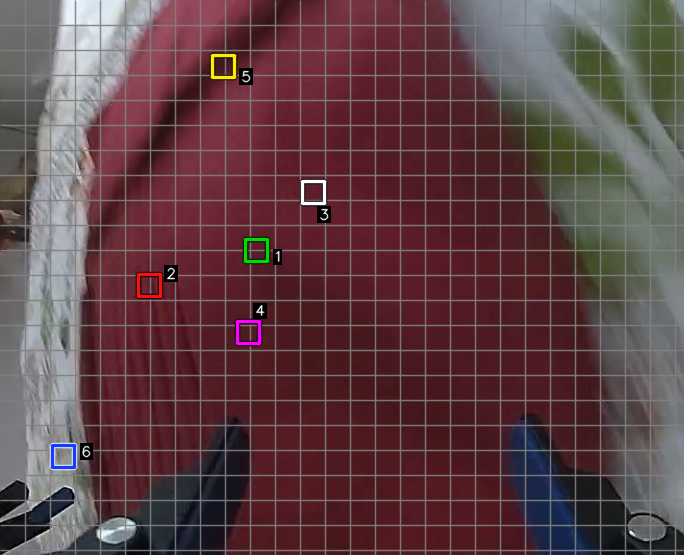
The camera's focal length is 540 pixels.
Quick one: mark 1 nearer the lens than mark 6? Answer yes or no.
yes
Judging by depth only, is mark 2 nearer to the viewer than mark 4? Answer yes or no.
no
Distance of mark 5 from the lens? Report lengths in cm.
33.5 cm
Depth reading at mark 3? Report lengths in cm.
23.8 cm
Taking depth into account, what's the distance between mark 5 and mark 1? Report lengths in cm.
15.0 cm
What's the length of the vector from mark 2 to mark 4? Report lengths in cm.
14.9 cm
